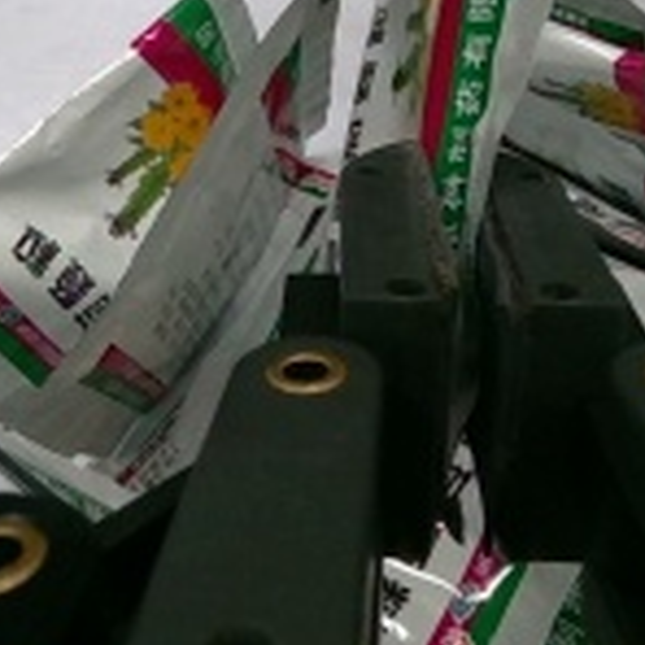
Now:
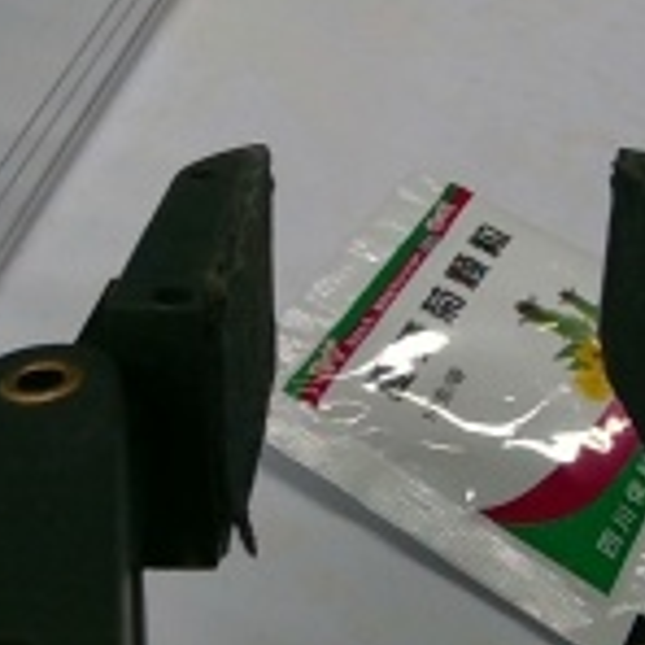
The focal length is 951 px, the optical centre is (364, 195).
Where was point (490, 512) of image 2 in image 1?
out of view
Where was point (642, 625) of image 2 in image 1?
out of view
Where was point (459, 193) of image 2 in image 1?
out of view
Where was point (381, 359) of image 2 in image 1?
out of view
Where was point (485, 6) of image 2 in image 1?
out of view
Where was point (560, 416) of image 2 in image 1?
out of view
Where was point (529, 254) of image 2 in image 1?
out of view
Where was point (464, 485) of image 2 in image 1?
out of view
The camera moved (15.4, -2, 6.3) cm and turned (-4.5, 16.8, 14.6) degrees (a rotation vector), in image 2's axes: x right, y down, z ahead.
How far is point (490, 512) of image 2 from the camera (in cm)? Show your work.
In image 1: out of view, so can't triangulate
Estimated depth ≈ 16.3 cm
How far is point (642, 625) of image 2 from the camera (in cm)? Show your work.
In image 1: out of view, so can't triangulate
Estimated depth ≈ 15.1 cm
